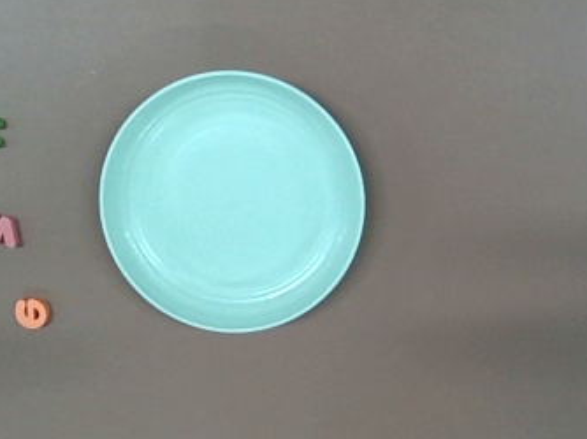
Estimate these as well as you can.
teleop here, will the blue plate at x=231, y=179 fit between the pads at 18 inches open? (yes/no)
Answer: Yes.
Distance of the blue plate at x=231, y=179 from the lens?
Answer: ~20.6 inches.
